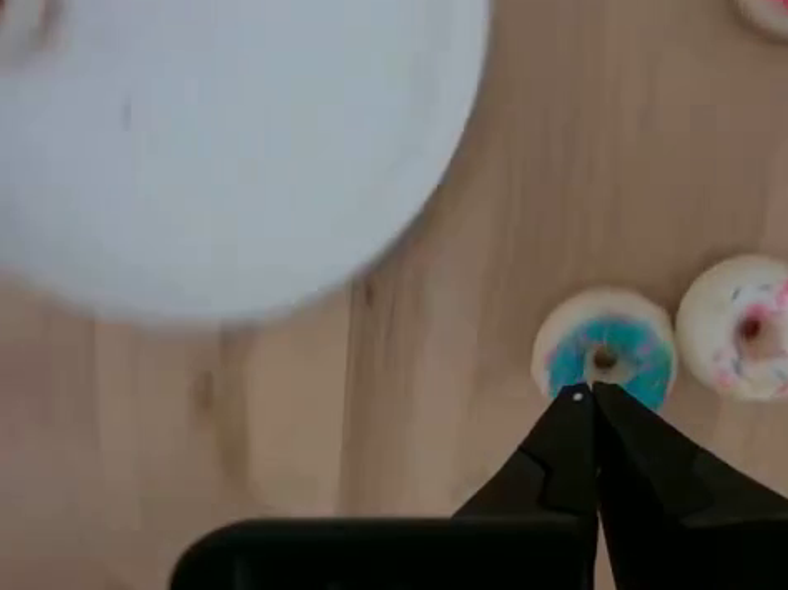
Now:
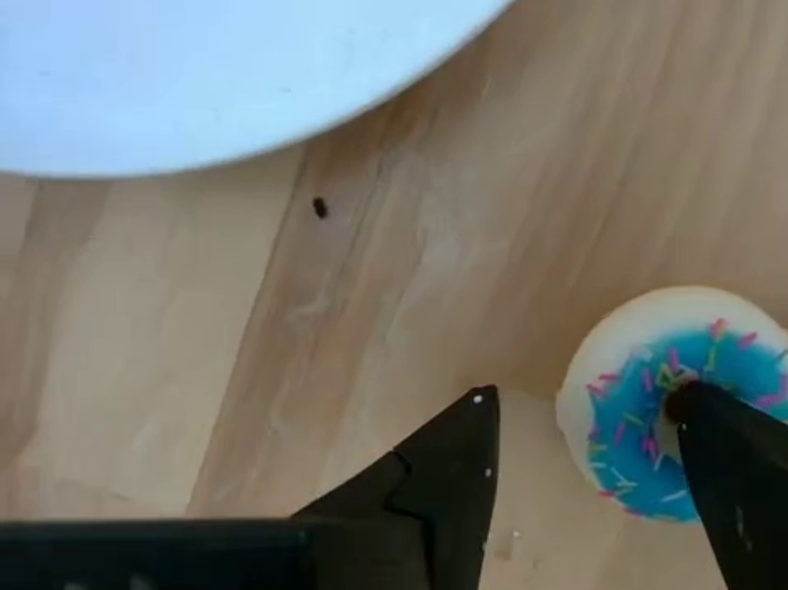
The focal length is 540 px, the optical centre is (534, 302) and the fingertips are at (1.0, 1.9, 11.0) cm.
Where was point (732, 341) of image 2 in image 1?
[618, 322]
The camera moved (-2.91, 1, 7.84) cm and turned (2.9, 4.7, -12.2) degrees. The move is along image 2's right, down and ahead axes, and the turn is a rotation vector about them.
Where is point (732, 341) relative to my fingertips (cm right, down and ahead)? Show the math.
Same point in image 1: (618, 322)
Lens distortion: small
Without the rotation = (618, 322) rotated by (-2.9, -4.7, 12.2) degrees = (565, 362)
Parallax in x = 565 - 732 = -167 px
Pixels from centre = 565 - 534 = 31 px
Depth = (focal length · move right - pixels from centre · move ahead) / parallax = (540 · (-2.91) - 31 · 7.84) / (-167) = (-1571.4 - 243.04) / (-167) = -1814.44 / (-167) = 10.9 cm
Right of the camera = (x - centre x) · depth / focal length = (732 - 534) · 10.9 / 540 = 4.0 cm
Down from the camera = (y - centre y) · depth / focal length = (341 - 302) · 10.9 / 540 = 0.8 cm
Offset = (right, down, depth) - fingertips = (4.0, 0.8, 10.9) - (1.0, 1.9, 11.0) = (3.0, -1.1, -0.1) cm
Between the fingers? maybe
